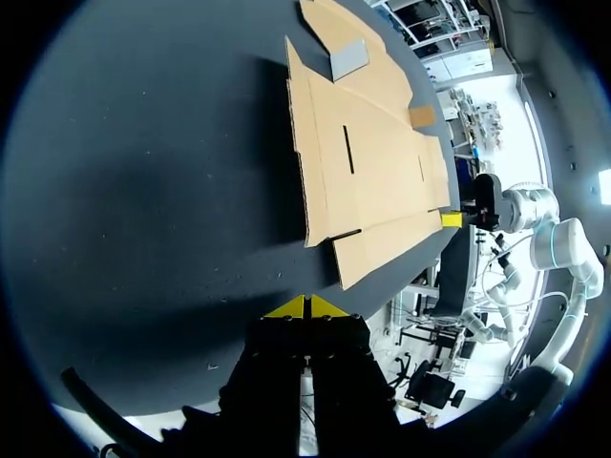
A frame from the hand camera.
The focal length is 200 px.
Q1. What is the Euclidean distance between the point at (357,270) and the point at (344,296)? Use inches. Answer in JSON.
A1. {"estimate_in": 1.0}

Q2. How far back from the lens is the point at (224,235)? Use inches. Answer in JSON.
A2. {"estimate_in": 3.8}

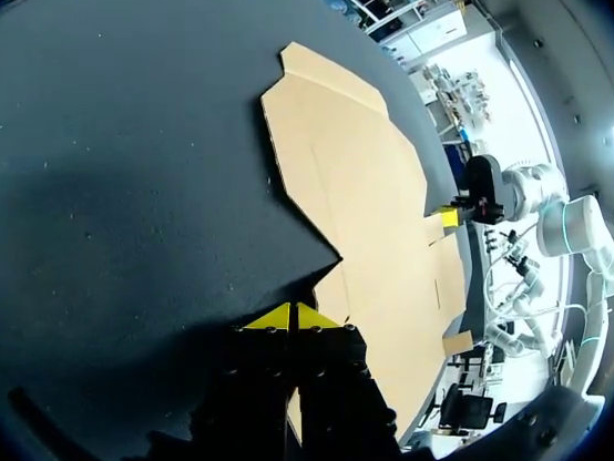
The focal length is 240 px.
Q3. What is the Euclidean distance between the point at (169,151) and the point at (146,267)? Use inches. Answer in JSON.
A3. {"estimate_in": 1.9}

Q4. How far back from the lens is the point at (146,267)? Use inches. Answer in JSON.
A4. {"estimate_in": 2.7}

